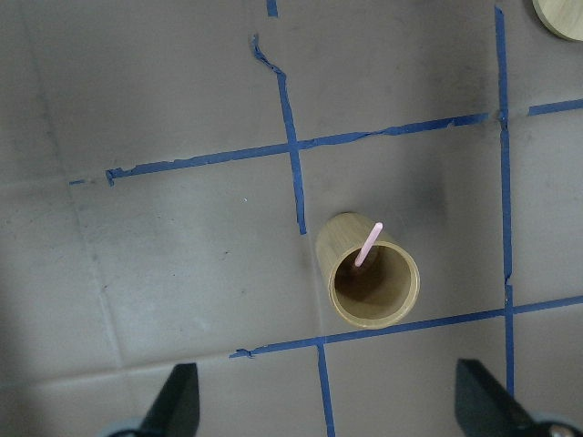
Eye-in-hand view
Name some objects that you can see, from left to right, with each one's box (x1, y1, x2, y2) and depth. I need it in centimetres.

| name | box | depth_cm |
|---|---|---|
| wooden cup | [316, 213, 420, 329] | 42.4 |
| pink stick | [354, 222, 383, 268] | 36.8 |

